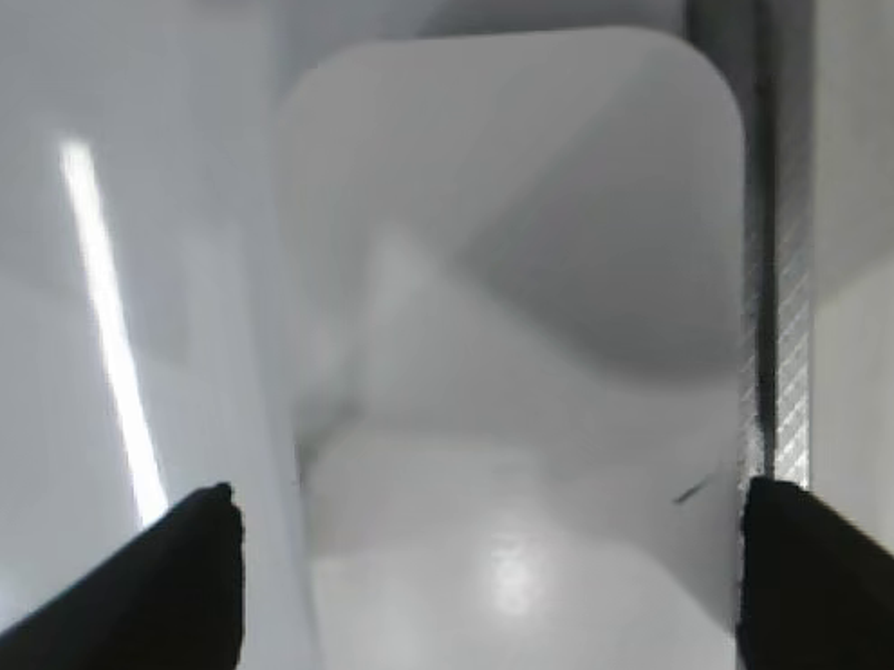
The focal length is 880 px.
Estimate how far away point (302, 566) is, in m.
0.171
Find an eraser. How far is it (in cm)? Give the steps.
Pixel: (510, 405)
Opposite edges: (297, 423), (739, 423)
Apparent span = 739 - 297 = 442 px
Physical span ≈ 5.9 cm
Depth = focal length · physical span / apparent span = 880 · 5.9 / 442 = 11.7 cm
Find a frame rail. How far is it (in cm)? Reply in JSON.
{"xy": [773, 223], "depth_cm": 14.1}
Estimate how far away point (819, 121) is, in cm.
14.0
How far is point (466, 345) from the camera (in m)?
0.115
